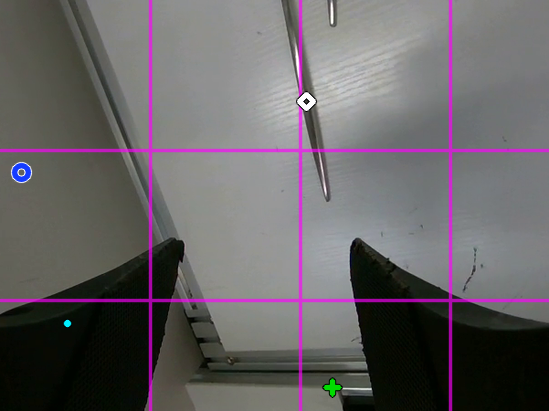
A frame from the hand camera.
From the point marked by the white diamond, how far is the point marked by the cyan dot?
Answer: roughly 24.6 cm
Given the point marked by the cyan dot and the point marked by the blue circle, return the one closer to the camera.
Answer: the point marked by the cyan dot
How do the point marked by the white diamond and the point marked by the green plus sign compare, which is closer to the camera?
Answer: the point marked by the white diamond
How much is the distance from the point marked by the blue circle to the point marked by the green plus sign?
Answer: roughly 35.7 cm
